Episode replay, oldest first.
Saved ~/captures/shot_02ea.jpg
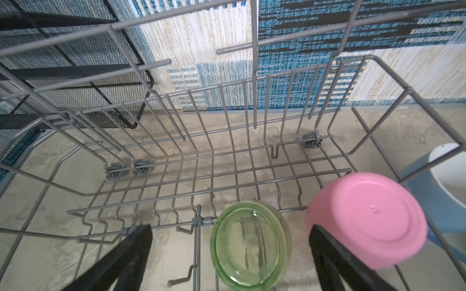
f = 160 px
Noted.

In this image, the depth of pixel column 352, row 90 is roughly 365 mm.
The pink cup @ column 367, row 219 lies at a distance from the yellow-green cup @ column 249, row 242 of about 90 mm.
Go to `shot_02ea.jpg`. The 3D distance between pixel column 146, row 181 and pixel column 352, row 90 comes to 475 mm.
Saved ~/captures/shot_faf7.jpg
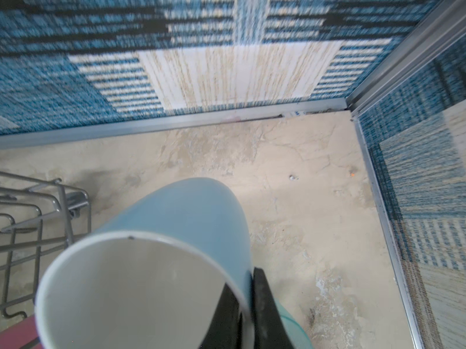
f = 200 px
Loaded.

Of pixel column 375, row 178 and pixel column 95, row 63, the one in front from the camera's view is pixel column 95, row 63.
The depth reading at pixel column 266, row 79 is 294 mm.
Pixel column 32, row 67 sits 228 mm from the camera.
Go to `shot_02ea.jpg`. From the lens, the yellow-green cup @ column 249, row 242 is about 132 mm away.
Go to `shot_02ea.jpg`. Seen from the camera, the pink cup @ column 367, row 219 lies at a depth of 121 mm.
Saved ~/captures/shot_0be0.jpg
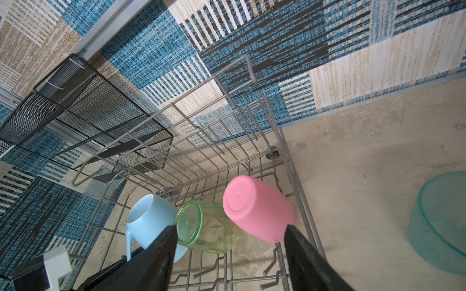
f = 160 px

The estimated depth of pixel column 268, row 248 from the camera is 305 mm.
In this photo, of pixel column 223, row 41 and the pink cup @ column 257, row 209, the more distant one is pixel column 223, row 41.
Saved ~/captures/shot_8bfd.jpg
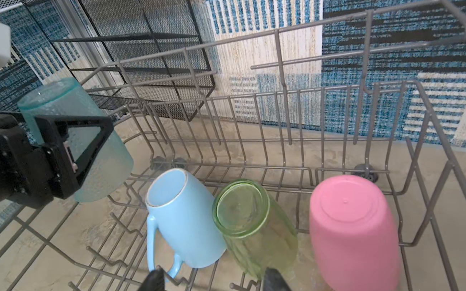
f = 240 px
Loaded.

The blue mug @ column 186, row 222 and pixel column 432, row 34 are 416 mm apart.
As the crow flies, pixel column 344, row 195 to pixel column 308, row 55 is 311 mm.
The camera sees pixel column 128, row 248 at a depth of 401 mm.
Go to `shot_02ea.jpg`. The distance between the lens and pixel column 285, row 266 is 120 mm.
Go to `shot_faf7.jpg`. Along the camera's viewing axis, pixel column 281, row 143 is 320 mm out.
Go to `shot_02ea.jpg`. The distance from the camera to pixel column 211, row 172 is 316 mm.
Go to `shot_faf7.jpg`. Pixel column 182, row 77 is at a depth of 271 mm.
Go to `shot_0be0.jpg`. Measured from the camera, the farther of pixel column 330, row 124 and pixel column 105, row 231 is pixel column 105, row 231.
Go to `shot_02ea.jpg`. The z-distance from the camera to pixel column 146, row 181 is 321 mm.
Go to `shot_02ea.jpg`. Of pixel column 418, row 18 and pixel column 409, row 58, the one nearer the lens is pixel column 418, row 18.
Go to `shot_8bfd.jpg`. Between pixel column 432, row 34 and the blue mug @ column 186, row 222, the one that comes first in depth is the blue mug @ column 186, row 222.
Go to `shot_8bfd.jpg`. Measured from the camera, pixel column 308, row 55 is 458 mm away.
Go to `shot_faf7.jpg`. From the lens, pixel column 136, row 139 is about 312 mm away.
